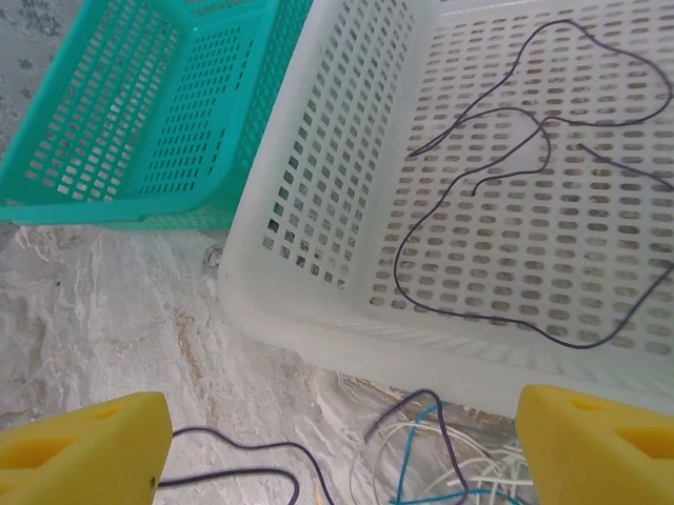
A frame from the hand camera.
Where in the image can you see the white basket? (Use "none" if it's out of view.) -> 316,189
